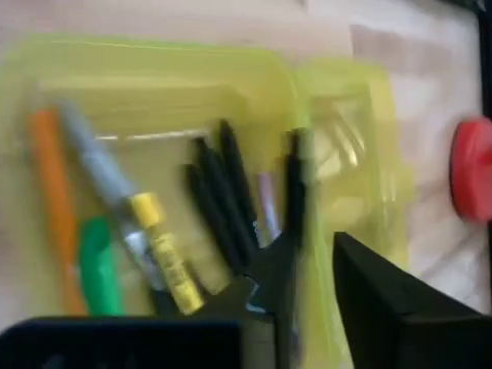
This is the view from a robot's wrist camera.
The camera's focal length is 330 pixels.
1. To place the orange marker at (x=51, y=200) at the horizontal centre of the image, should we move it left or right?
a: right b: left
a
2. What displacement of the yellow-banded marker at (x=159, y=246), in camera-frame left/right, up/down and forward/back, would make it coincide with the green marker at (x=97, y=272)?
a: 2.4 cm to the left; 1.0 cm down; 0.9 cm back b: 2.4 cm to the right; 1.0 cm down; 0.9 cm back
a
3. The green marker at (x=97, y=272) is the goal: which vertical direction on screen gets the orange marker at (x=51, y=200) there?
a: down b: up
a
